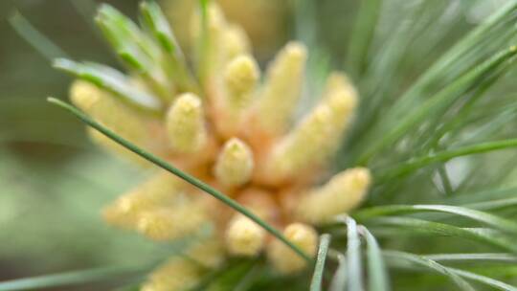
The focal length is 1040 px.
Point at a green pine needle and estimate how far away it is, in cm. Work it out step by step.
Pixel: (182, 176)
Edge pixels: (48, 98), (312, 260)
Apparent span = √((312 - 48)² + (260 - 98)²) = 310 px
Actual span ≈ 4.4 cm
Distance = focal length × actual span / apparent span = 1040 × 4.4 / 310 = 14.8 cm
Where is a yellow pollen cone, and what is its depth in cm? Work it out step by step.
Pixel: (315, 132)
Edge pixels: (277, 177), (352, 88)
Apparent span = √((352 - 277)² + (177 - 88)²) = 116 px
Actual span ≈ 2.0 cm
Distance = focal length × actual span / apparent span = 1040 × 2.0 / 116 = 17.9 cm
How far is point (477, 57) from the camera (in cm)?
17.1
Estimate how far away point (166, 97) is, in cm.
18.0
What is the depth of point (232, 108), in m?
0.178
